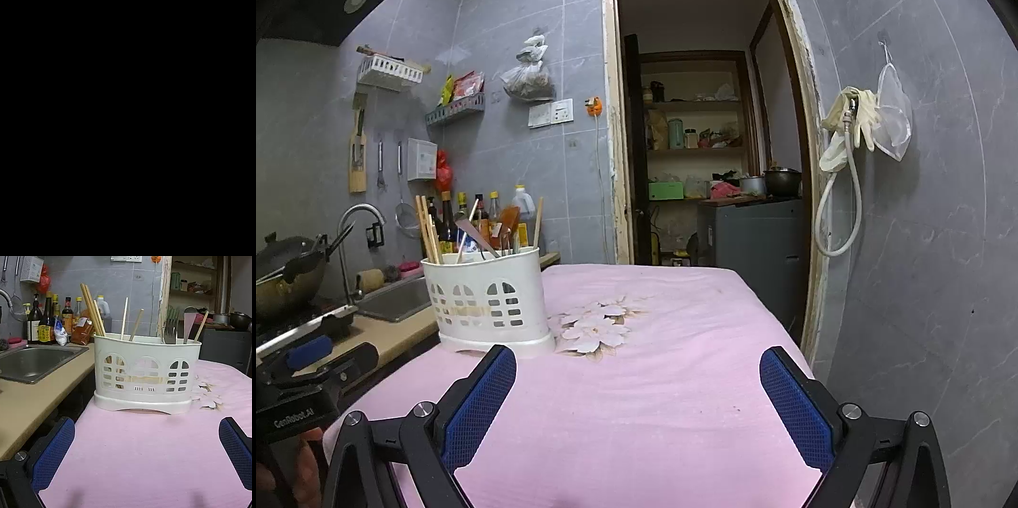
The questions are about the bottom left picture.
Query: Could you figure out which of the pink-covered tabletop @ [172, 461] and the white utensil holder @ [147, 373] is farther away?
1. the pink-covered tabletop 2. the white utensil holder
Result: 2.
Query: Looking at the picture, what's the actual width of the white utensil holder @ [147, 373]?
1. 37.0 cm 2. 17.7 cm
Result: 2.
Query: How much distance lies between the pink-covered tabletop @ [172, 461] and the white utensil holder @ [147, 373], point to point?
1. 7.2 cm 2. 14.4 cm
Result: 2.
